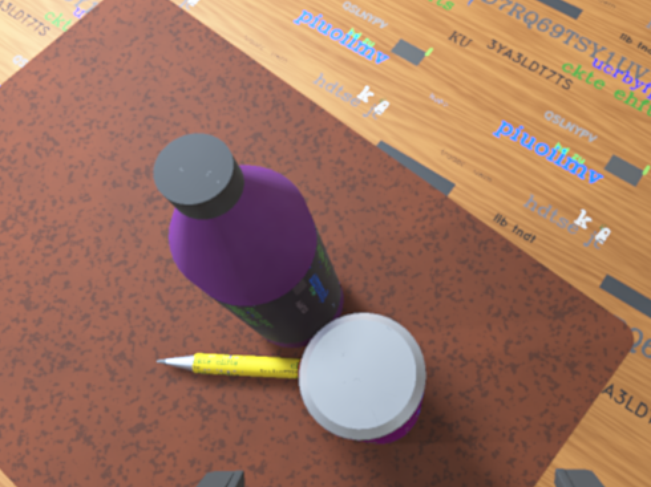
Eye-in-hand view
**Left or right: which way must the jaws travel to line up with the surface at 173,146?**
left

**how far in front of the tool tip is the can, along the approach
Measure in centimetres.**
7.8 centimetres

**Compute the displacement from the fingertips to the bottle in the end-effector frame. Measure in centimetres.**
left 6.4 centimetres, up 4.6 centimetres, forward 10.0 centimetres

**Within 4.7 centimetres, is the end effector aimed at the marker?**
no

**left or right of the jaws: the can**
left

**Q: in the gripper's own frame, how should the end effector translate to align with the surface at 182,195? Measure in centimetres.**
left 7.9 centimetres, up 6.6 centimetres

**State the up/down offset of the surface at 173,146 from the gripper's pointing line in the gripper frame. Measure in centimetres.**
up 8.3 centimetres

